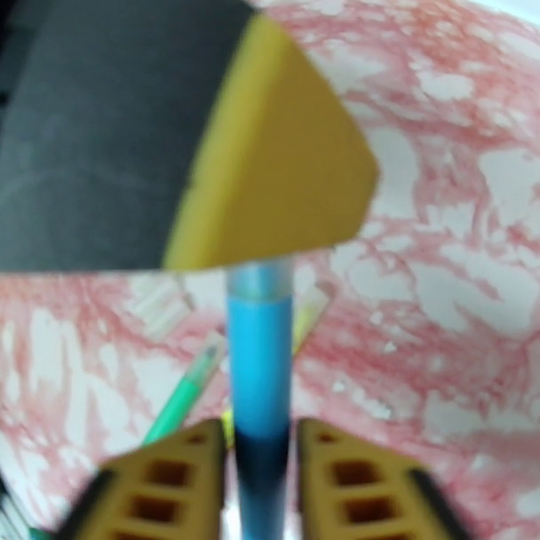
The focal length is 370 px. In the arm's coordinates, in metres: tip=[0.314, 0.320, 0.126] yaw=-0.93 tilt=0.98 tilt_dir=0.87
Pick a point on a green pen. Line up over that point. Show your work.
Green pen: pixel (191, 385)
Going straight down, the gripper lands at: (273, 439)
Gap right in the image ≈ -0.086 m
Gap up in the image ≈ 0.030 m
Image right, in the arm's axes = (cos(yaw), sin(yaw)) = (cos(-0.93), sin(-0.93)) = (0.598, -0.802)
Image up, in the arm's axes = (-sin(yaw), cos(yaw)) = (0.802, 0.598)
Move = gap right × image right + gap up × image up = -0.086 × (0.598, -0.802) + 0.030 × (0.802, 0.598) = (-0.027, 0.087) m
New position = tip + move = (0.314, 0.320) + (-0.027, 0.087) = (0.287, 0.407) m
Distance to move = √((-0.027)² + 0.087²) = 0.091 m
Already lined up (within 0.02 m)? 0.091 ≥ 0.02, so no
